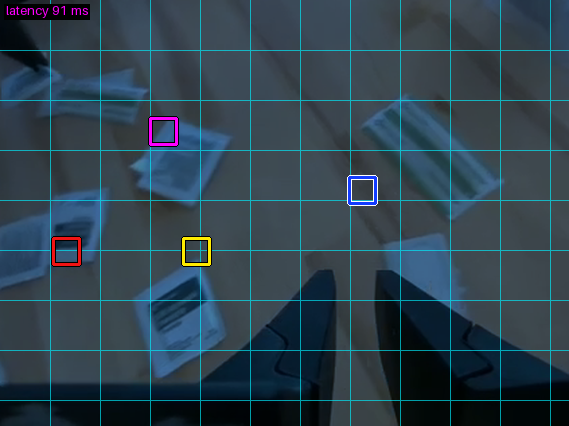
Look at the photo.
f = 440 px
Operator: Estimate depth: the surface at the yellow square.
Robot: About 0.288 m
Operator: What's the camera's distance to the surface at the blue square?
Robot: About 0.270 m
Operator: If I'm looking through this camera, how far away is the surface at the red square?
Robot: About 0.320 m
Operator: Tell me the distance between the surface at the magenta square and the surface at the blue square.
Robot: About 0.162 m
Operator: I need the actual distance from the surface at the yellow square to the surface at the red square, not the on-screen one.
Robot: About 0.101 m
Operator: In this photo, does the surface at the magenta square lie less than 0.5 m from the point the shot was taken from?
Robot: Yes
